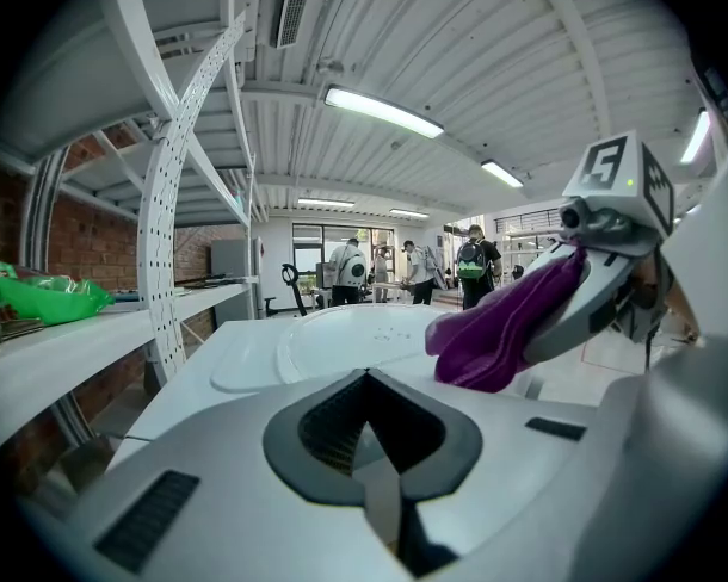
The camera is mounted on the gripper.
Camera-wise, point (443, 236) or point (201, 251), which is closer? point (201, 251)
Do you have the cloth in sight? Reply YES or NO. YES.
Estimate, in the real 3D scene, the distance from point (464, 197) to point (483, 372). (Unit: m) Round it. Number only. 5.0
